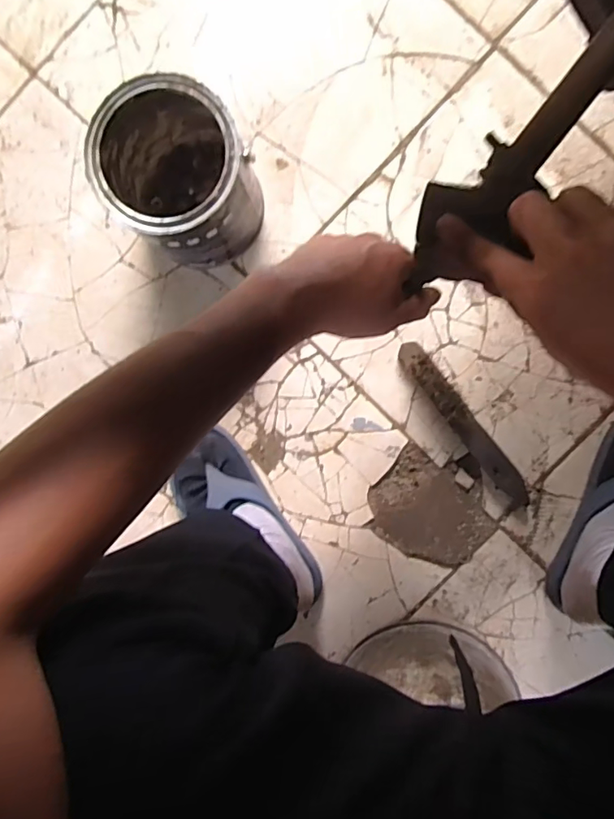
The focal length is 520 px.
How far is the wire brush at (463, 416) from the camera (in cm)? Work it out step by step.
Opposite edges: (402, 344), (527, 506)
Physical span across the view ≈ 24.3 cm
Apparent span = √((527 − 402)² + (506 − 344)²) = 205 px
Distance from the camera = focal length × physical span / apparent span = 520 × 24.3 / 205 = 61.6 cm
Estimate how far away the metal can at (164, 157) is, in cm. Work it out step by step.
Opposite edges: (181, 74), (181, 264)
Physical span across the view ≈ 21.1 cm
Apparent span = 264 − 74 = 190 px
Distance from the camera = focal length × physical span / apparent span = 520 × 21.1 / 190 = 57.7 cm
